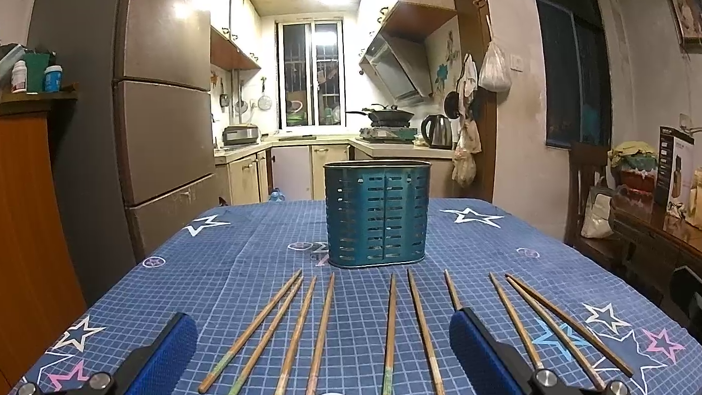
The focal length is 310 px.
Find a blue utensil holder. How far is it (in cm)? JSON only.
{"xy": [378, 201], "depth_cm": 39.6}
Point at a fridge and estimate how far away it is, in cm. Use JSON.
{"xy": [132, 149], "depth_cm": 67.7}
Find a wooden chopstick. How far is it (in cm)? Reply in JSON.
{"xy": [265, 311], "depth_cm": 31.8}
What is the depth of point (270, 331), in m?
0.285
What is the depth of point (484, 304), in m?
0.310
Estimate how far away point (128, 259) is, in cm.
75.3
